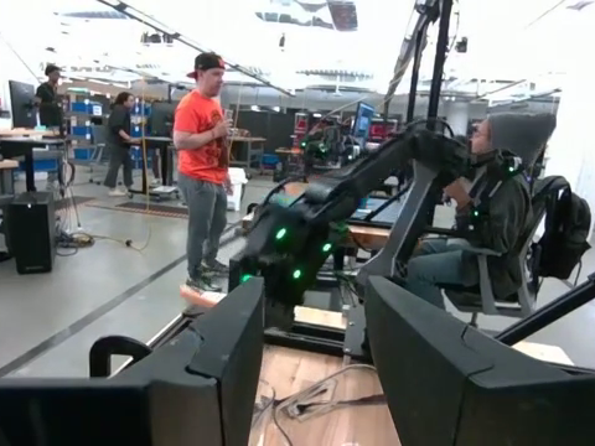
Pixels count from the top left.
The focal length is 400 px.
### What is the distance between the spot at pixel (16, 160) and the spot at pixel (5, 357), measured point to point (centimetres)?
217.7 cm

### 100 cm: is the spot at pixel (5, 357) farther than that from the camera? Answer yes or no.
Yes

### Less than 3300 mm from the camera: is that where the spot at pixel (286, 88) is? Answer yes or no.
No

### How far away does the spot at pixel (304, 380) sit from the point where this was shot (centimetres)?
65.1 cm

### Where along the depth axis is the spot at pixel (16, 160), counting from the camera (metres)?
3.518 m

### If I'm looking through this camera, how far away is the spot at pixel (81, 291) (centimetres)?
296.3 cm

